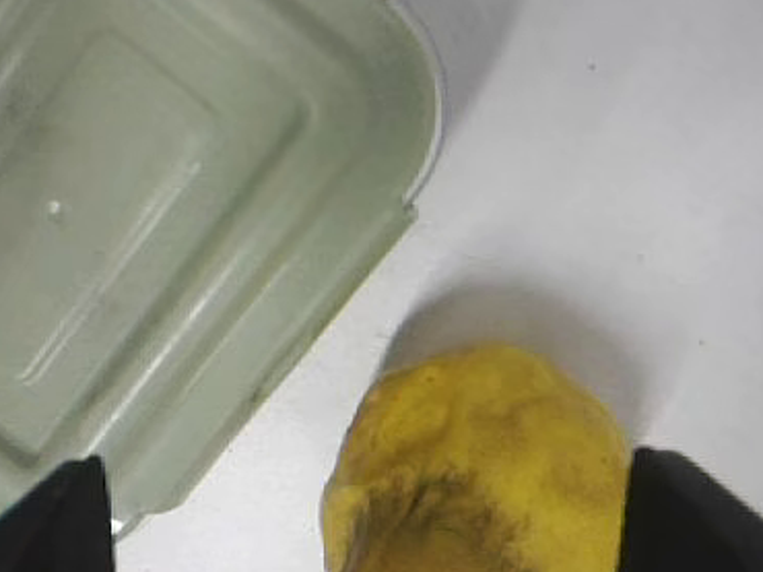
1. The pear, relative to the gripper: left side or right side? Reply in plain English.
Hmm, right.
2. Looking down the gripper's axis, how far ahead of the tips is the pear, in cm? Reply in plain English.
Around 6.7 cm forward.
